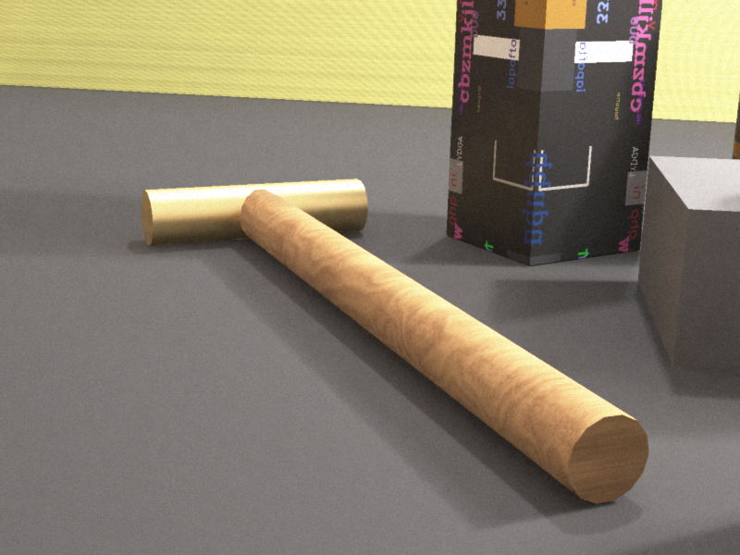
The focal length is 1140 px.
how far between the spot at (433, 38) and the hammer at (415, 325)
That's roughly 75.1 cm.
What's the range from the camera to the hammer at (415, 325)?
About 37.8 cm.
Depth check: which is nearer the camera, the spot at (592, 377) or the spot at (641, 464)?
The nearer one is the spot at (641, 464).
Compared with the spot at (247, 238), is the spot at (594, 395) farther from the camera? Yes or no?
no
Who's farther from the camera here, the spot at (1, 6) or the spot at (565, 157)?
It's the spot at (1, 6).
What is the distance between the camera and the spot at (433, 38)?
Roughly 108.7 cm from the viewpoint.
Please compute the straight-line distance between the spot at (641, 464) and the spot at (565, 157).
I'd say 25.0 cm.
